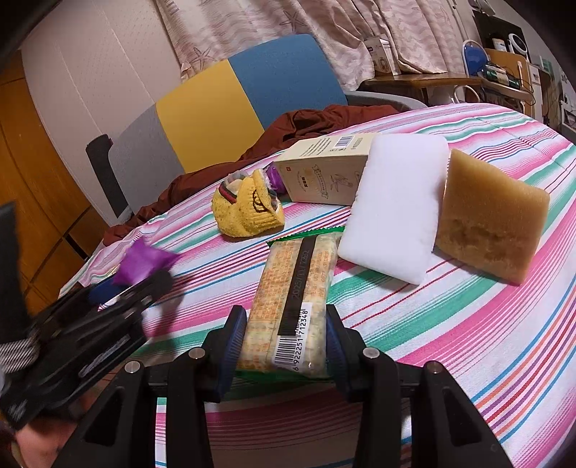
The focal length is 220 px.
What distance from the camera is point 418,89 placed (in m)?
0.59

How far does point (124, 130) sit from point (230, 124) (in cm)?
56.2

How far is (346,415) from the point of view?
73 millimetres

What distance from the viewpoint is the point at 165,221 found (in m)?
0.36

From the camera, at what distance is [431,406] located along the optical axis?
0.04 m

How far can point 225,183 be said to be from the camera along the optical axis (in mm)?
206

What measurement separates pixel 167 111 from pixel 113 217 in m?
0.92

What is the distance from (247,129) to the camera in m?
0.81

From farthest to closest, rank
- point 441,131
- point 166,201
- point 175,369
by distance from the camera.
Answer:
point 166,201 → point 441,131 → point 175,369

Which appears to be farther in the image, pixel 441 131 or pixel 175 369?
pixel 441 131

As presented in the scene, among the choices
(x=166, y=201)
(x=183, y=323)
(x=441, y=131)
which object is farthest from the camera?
(x=166, y=201)

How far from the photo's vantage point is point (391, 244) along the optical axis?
0.377 feet

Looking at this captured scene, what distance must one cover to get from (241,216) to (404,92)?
2.865 ft

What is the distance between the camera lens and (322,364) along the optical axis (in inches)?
3.40

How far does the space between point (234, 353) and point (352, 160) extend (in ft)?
0.49

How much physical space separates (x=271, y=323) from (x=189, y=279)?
0.13 metres

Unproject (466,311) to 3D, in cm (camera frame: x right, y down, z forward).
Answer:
(9.6, 3.9, 8.5)

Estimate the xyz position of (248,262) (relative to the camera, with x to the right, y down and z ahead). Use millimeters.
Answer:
(-33, 24, 185)

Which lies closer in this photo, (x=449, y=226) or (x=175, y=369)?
(x=175, y=369)

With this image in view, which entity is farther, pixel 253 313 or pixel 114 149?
pixel 114 149

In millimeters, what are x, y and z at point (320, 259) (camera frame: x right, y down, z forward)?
(19, 15, 129)

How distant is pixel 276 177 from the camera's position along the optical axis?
23.9 cm

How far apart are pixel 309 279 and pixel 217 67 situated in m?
0.98
